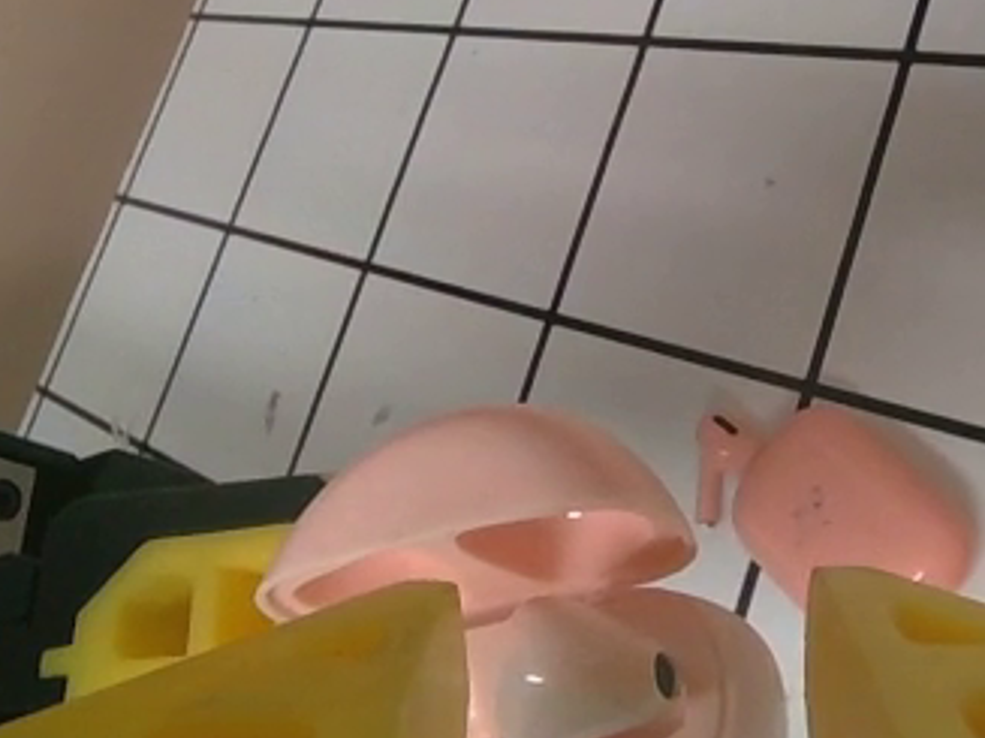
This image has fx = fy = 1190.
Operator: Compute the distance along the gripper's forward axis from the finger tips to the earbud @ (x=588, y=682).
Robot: Approximately 7 millimeters.
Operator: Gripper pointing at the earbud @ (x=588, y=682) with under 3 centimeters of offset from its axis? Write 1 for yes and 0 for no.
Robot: 1
